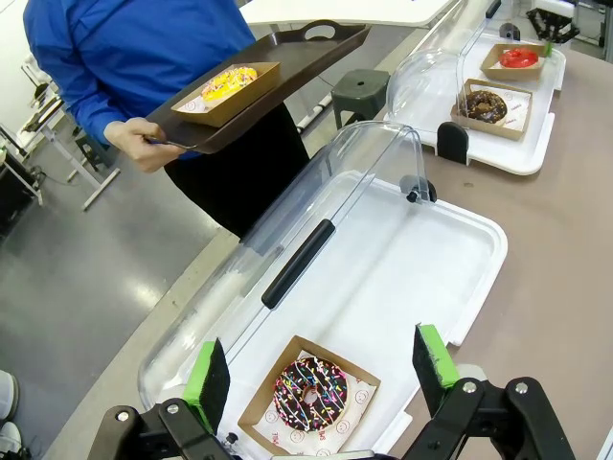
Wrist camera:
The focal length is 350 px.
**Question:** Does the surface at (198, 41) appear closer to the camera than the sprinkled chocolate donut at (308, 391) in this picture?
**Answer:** No.

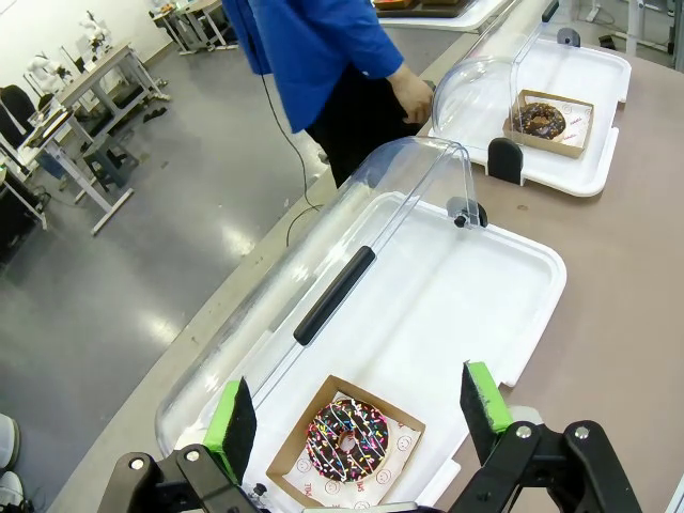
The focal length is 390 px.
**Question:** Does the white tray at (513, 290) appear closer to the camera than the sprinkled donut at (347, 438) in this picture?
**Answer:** No.

